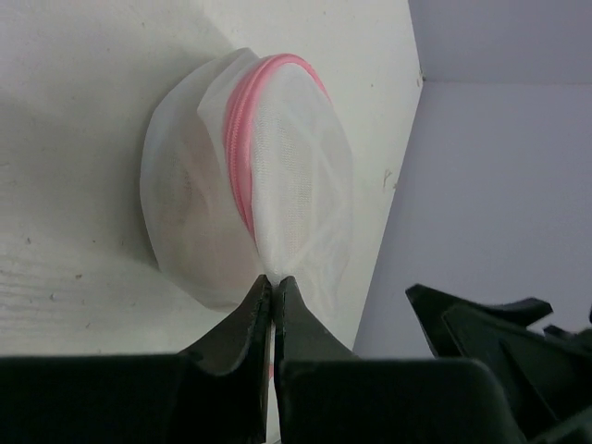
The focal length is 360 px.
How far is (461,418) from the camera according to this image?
0.03 meters

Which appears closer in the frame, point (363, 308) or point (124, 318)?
point (124, 318)

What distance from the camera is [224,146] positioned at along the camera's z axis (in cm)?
13.6

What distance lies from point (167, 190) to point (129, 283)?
0.07m

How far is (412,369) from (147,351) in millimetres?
251

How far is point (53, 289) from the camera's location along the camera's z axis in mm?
180

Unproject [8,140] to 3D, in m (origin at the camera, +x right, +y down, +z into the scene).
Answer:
(-0.125, -0.036, 0.152)

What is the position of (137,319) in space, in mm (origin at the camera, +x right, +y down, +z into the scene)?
(-106, 61, 231)

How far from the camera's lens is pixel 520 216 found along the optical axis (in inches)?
27.51

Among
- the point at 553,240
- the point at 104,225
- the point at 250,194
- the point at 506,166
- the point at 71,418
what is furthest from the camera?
the point at 506,166

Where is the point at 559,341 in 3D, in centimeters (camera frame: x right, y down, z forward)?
(15.0, 6.8, 20.8)

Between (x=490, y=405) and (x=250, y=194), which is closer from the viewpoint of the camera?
(x=490, y=405)

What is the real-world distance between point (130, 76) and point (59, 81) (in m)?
0.04

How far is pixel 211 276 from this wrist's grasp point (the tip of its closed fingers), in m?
0.06

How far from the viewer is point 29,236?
16.6 cm

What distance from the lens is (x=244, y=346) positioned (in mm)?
82

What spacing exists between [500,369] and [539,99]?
73.2 cm

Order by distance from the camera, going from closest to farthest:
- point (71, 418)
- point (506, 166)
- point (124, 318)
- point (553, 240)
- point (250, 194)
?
point (71, 418) < point (250, 194) < point (124, 318) < point (553, 240) < point (506, 166)

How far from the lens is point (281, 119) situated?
151 mm

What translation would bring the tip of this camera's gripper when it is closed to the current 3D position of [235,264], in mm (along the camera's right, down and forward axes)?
(-24, -5, 27)

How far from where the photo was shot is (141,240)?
22.2 centimetres

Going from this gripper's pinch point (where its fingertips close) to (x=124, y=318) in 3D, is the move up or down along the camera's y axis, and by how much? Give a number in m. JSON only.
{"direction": "down", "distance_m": 0.034}

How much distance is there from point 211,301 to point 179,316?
0.268ft

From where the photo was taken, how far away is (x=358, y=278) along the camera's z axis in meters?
0.66

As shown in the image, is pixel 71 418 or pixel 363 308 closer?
pixel 71 418

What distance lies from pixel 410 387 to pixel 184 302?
25.6 cm

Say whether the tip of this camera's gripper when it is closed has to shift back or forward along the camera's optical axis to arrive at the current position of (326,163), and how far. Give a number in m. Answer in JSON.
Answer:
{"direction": "forward", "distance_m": 0.047}
